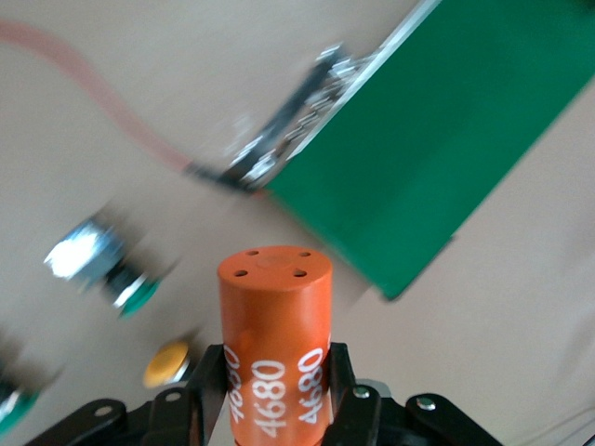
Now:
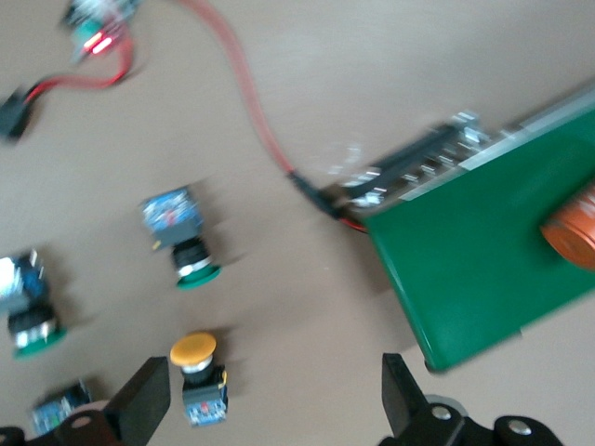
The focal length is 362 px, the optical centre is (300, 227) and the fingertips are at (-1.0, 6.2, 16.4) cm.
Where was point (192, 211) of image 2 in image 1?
[104, 240]
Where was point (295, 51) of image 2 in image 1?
[140, 46]
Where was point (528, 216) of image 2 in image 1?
[413, 125]
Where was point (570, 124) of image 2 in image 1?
[427, 19]
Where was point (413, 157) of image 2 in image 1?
[289, 111]
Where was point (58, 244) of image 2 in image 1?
out of view
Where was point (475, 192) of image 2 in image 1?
[360, 122]
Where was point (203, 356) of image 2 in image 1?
[178, 364]
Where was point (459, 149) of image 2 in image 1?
[332, 86]
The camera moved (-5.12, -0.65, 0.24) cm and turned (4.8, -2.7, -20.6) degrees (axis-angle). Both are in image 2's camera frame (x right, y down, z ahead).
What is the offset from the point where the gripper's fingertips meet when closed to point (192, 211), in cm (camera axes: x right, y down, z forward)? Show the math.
Same point in image 1: (104, 240)
Lens distortion: small
Corrected for the turn = (104, 240) rotated by (-4.8, 2.7, 20.6) degrees = (128, 204)
Disparity in x = 128 - 192 = -64 px
Pixels from centre = 128 - 300 = -172 px
Depth = (focal length * move right - pixels from centre * move ahead) / disparity = (362 * (-5.12) - (-172) * 0.24) / (-64) = (-1853.44 - (-41.28)) / (-64) = -1812.16 / (-64) = 28.3 cm
Right of the camera = (x - centre x) * depth / focal length = (192 - 300) * 28.3 / 362 = -8.4 cm
Down from the camera = (y - centre y) * depth / focal length = (211 - 227) * 28.3 / 362 = -1.3 cm
Offset = (right, down, depth) - fingertips = (-8.4, -1.3, 28.3) - (-1.0, 6.2, 16.4) = (-7.4, -7.5, 11.9) cm
Would closing now pinch that exact spot? no
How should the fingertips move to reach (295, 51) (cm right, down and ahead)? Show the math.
Same point in image 1: (140, 46)
Lens distortion: small
Corrected for the turn = (140, 46) rotated by (-4.8, 2.7, 20.6) degrees = (230, 46)
Disparity in x = 230 - 295 = -65 px
Pixels from centre = 230 - 300 = -70 px
Depth = (focal length * move right - pixels from centre * move ahead) / disparity = (362 * (-5.12) - (-70) * 0.24) / (-65) = (-1853.44 - (-16.8)) / (-65) = -1836.64 / (-65) = 28.3 cm
Right of the camera = (x - centre x) * depth / focal length = (295 - 300) * 28.3 / 362 = -0.4 cm
Down from the camera = (y - centre y) * depth / focal length = (51 - 227) * 28.3 / 362 = -13.8 cm
Offset = (right, down, depth) - fingertips = (-0.4, -13.8, 28.3) - (-1.0, 6.2, 16.4) = (0.6, -20.0, 11.9) cm
Would closing now pinch that exact spot? no
